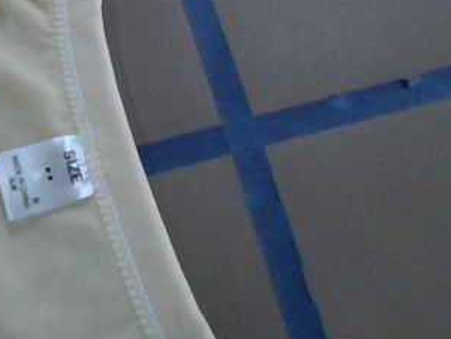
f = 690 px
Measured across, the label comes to 25 mm.
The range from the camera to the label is 200 mm.
